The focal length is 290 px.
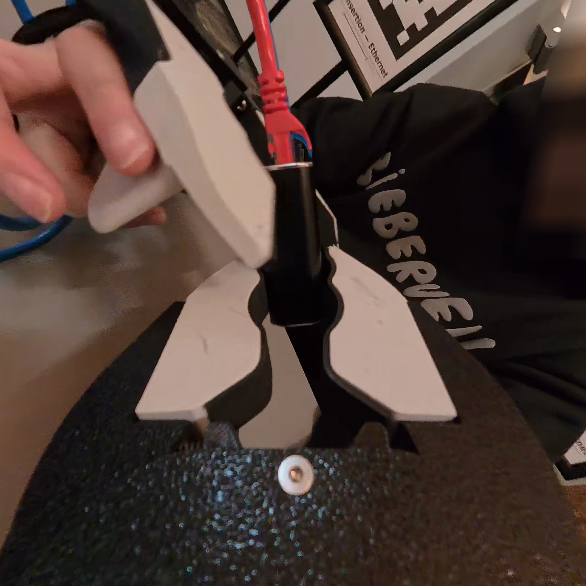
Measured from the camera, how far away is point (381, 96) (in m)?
0.387

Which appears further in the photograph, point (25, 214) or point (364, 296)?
point (25, 214)

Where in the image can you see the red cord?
(251, 1)

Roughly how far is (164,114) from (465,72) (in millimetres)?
3405

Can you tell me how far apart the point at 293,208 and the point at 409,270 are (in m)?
0.319

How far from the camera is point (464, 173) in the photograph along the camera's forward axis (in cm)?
34.5

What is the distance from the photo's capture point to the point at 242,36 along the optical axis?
9.191ft

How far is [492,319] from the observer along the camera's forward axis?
12.53 inches

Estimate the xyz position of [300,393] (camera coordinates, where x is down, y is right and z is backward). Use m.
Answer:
(0.110, 0.010, -0.335)

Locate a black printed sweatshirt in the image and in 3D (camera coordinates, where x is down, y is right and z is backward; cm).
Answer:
[440, 228], at (-8.4, 18.6, -35.9)

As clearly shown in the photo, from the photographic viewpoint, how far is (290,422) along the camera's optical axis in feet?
0.996

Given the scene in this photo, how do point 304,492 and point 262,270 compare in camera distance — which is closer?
point 304,492

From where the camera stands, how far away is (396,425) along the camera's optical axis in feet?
0.208

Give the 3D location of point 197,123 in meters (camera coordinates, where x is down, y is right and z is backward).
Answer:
(-0.044, -0.024, -0.073)

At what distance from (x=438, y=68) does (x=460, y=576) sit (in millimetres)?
3026

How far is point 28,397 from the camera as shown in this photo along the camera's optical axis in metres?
0.159

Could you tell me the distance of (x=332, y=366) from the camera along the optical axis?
0.074 m

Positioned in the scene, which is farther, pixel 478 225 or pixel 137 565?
pixel 478 225

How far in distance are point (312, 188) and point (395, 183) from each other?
32.4cm

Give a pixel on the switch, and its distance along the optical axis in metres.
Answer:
(295,246), 0.103 metres
